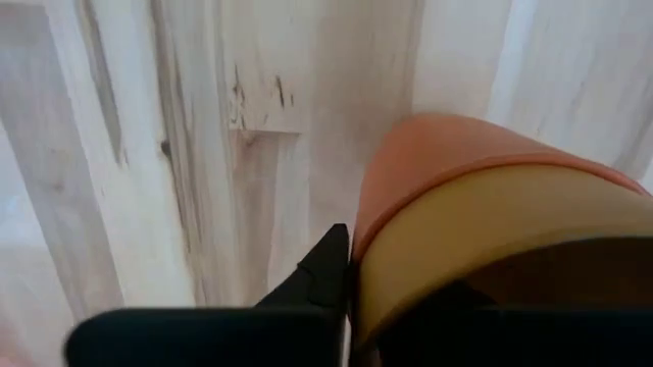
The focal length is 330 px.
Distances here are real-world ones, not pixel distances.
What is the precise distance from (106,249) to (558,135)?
0.275m

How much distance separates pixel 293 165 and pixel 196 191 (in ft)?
0.200

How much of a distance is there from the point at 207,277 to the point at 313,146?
11.9 centimetres

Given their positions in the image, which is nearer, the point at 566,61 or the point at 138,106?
the point at 566,61

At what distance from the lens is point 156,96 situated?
0.562ft

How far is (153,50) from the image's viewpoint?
16.2cm

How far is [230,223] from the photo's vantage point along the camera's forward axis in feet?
0.659

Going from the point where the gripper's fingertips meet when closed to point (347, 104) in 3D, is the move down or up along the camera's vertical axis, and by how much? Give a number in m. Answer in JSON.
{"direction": "up", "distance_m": 0.057}

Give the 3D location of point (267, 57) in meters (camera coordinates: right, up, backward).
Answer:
(-0.027, 0.060, -0.158)

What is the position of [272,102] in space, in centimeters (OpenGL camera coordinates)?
(-2.6, 4.0, -16.7)

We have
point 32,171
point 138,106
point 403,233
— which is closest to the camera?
point 403,233

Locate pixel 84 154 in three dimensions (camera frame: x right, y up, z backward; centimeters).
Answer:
(-13.9, 1.6, -18.9)

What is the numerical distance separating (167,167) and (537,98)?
0.195 metres

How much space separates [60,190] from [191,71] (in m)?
0.119

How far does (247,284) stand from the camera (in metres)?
0.221

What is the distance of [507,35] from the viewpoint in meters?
0.146

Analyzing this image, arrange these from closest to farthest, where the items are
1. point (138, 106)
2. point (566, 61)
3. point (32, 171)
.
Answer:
point (566, 61) < point (138, 106) < point (32, 171)

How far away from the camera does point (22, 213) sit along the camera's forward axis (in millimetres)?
212

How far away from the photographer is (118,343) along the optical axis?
3.5cm

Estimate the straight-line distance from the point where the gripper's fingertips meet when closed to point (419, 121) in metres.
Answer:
0.071

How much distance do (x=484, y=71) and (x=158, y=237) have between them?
0.680 ft

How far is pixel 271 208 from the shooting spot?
0.636 ft

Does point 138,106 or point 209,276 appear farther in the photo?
point 209,276

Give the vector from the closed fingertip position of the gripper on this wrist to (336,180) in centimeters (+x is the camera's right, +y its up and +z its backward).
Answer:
(-0.5, 1.9, -7.4)

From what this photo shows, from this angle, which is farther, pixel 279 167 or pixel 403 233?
pixel 279 167

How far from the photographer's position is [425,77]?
0.157 metres

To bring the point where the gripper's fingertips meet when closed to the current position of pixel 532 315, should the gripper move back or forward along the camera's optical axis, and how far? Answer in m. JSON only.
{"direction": "back", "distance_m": 0.073}
